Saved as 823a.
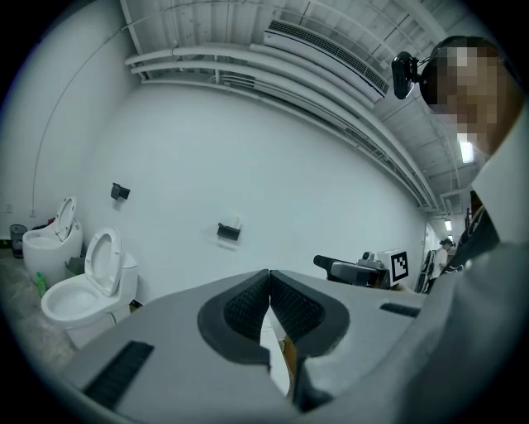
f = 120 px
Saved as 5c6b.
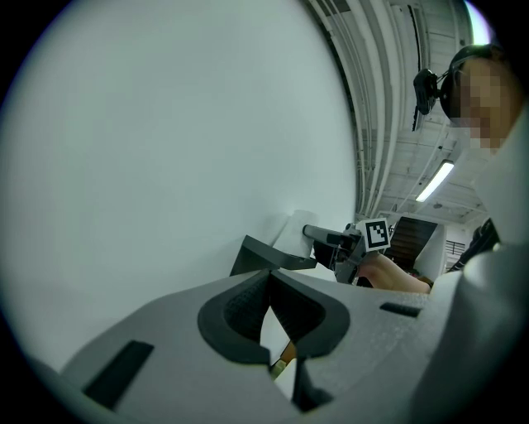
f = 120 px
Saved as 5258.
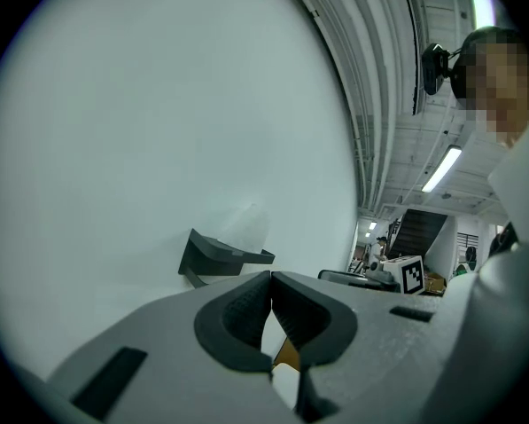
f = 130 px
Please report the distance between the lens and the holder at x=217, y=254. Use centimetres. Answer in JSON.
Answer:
{"answer_cm": 18.8}
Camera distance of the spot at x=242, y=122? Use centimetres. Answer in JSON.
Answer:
{"answer_cm": 27.9}
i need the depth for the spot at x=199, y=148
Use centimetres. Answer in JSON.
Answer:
{"answer_cm": 22.2}
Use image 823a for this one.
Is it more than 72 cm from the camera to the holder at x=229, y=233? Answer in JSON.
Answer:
{"answer": true}
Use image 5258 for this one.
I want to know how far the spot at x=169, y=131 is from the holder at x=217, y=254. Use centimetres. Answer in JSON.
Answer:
{"answer_cm": 21.8}
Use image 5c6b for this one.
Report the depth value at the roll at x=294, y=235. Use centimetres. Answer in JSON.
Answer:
{"answer_cm": 26.6}
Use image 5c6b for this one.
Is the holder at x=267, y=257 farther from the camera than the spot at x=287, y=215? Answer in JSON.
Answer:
{"answer": false}
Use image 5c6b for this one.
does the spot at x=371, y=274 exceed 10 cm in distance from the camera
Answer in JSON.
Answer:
{"answer": true}
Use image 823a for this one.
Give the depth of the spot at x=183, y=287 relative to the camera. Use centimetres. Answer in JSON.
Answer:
{"answer_cm": 84.3}
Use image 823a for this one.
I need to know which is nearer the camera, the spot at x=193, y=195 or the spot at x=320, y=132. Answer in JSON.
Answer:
{"answer": "spot at x=193, y=195"}
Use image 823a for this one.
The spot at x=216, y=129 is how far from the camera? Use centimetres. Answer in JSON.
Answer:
{"answer_cm": 105.6}
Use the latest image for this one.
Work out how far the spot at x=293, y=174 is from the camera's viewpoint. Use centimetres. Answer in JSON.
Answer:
{"answer_cm": 47.7}
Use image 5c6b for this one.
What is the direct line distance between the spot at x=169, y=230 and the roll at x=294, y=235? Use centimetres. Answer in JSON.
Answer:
{"answer_cm": 22.7}
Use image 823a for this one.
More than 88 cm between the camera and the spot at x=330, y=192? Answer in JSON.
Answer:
{"answer": true}
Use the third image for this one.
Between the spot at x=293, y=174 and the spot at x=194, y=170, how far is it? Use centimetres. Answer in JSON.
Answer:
{"answer_cm": 35.2}
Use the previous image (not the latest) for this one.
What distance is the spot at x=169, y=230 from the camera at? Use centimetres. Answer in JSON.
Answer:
{"answer_cm": 12.6}
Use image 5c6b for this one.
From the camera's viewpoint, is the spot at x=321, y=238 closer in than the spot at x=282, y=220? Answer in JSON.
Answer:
{"answer": true}
